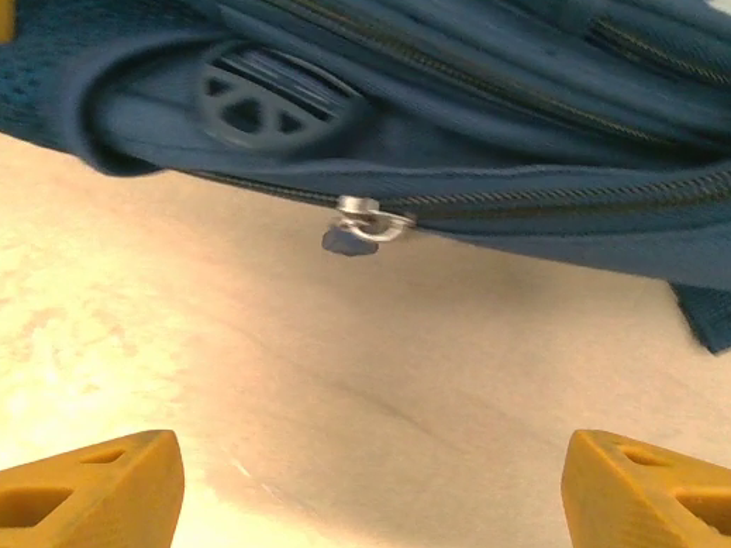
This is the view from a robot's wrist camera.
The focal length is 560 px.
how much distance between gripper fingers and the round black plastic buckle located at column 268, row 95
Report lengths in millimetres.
Right now, the round black plastic buckle located at column 268, row 95 is 71 mm from the gripper tips.

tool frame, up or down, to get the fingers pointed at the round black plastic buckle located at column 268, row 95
To aim directly at the round black plastic buckle located at column 268, row 95, the end effector must shift, in its own frame, up.

